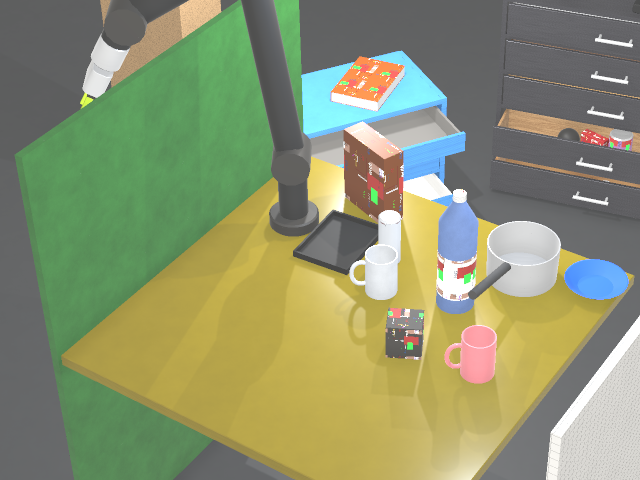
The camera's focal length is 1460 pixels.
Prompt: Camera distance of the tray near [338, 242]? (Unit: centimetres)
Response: 357 cm

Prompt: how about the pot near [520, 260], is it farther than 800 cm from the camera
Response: No

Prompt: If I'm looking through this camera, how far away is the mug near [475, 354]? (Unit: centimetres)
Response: 312 cm

